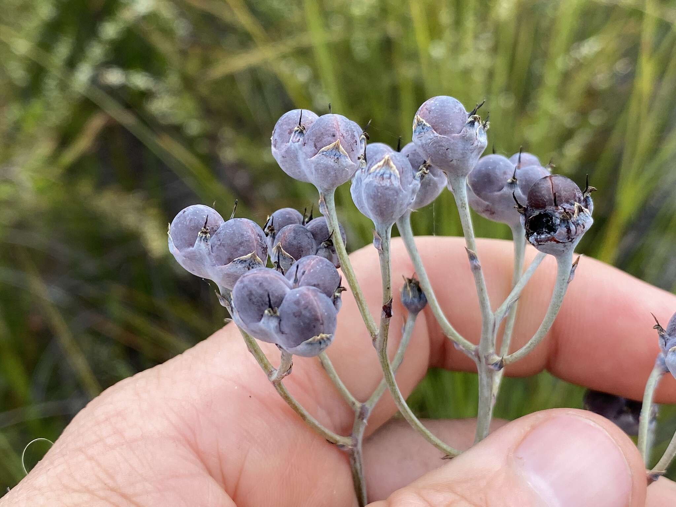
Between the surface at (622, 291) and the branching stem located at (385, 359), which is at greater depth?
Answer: The surface at (622, 291).
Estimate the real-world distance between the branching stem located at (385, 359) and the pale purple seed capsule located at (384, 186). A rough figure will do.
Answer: 1 in.
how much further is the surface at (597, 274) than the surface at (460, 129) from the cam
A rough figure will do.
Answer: 3 in.
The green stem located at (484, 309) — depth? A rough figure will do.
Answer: 5 in.
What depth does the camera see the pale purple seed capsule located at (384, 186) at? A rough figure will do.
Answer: 5 in.
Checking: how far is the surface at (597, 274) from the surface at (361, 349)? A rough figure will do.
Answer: 2 in.
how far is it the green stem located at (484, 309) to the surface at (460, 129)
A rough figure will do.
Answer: 1 in.
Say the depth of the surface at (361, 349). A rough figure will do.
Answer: 7 in.
